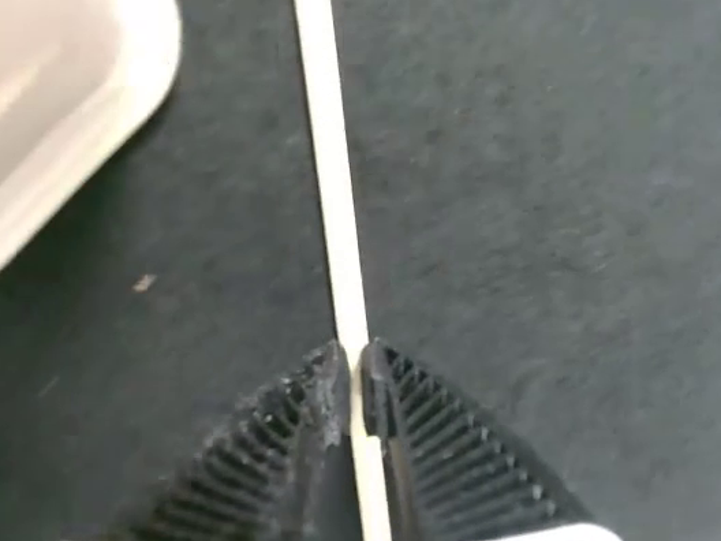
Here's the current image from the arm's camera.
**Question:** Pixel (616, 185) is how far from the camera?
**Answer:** about 12.7 centimeters

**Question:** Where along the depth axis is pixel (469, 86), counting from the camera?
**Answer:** about 11.7 centimeters

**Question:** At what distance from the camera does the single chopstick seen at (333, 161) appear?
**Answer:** about 11.8 centimeters

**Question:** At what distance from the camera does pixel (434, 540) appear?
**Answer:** about 8.0 centimeters

